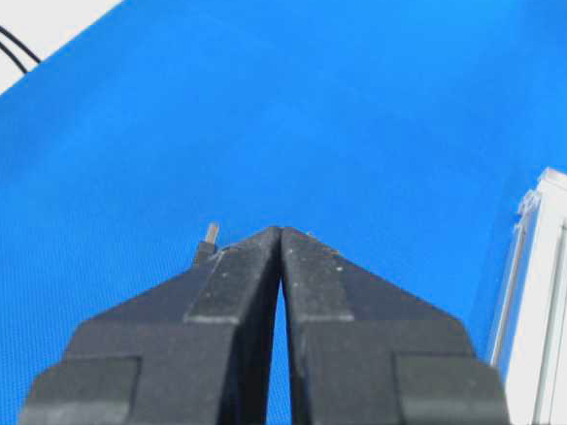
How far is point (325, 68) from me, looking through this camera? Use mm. Around 345 mm.
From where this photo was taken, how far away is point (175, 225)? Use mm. The depth is 279 mm.
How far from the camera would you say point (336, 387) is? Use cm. About 6.7 cm from the camera.
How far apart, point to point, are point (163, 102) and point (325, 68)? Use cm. Straight line: 9.2 cm.
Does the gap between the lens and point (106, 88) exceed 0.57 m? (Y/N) N
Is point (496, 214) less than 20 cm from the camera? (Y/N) N
